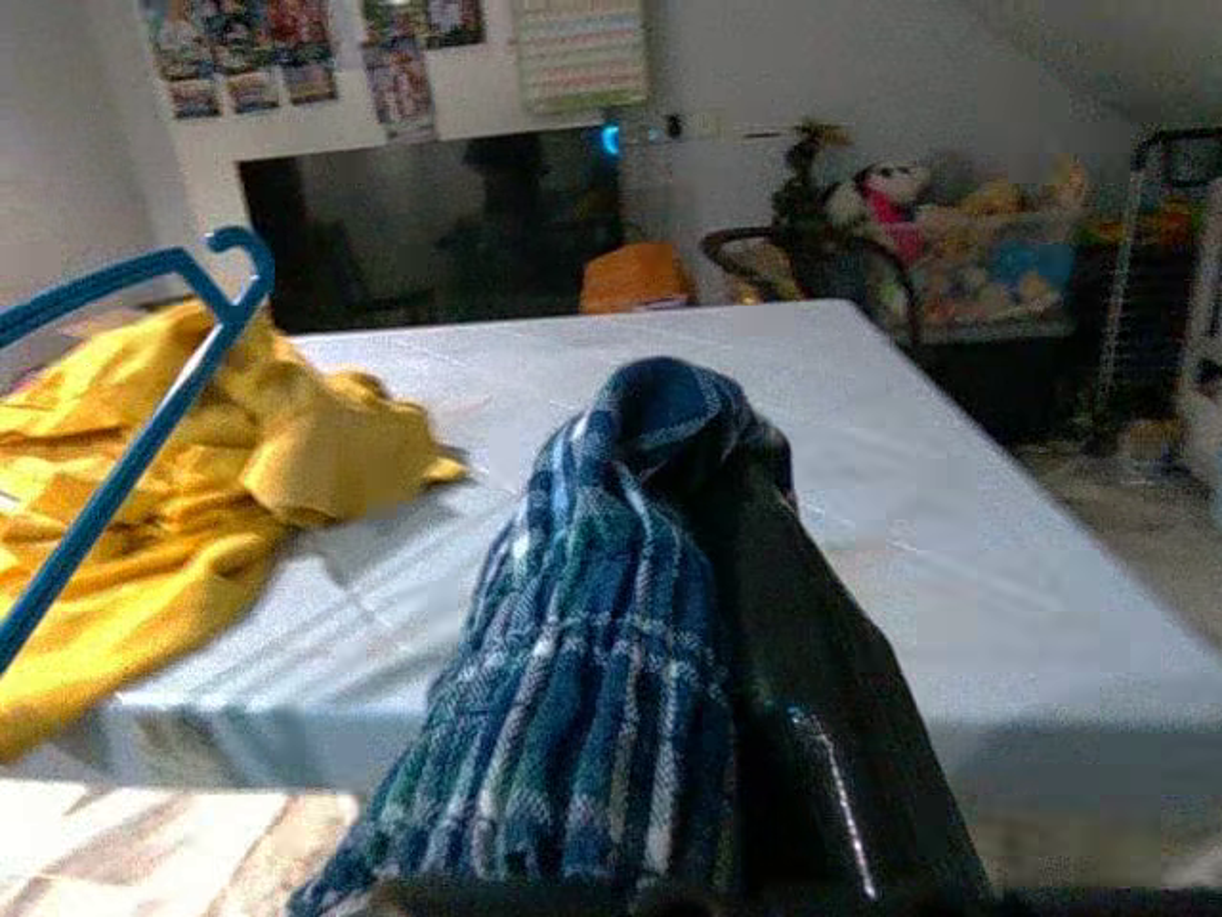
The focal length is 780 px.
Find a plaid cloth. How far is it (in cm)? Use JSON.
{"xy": [569, 755], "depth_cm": 6.1}
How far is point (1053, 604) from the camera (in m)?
0.27
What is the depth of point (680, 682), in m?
0.07
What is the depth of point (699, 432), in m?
0.08
